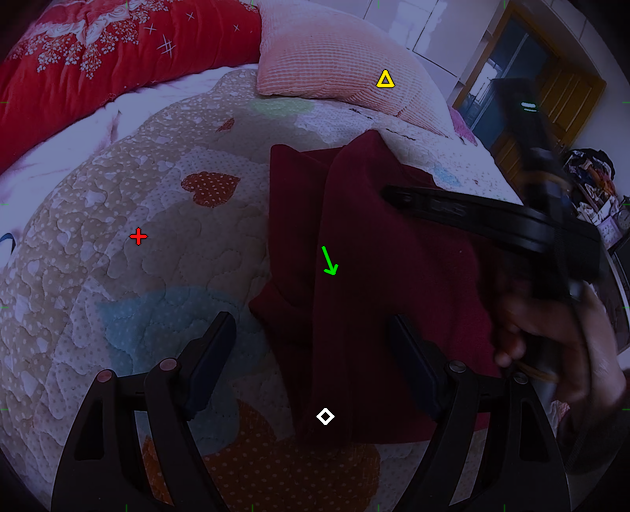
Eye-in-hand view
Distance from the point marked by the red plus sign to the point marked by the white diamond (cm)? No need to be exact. 15cm
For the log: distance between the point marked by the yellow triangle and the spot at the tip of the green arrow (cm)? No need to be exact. 36cm
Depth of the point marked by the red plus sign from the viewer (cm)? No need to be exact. 13cm
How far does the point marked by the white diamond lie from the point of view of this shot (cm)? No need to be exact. 9cm
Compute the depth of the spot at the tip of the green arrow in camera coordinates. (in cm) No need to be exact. 13cm
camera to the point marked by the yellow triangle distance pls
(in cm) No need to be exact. 30cm
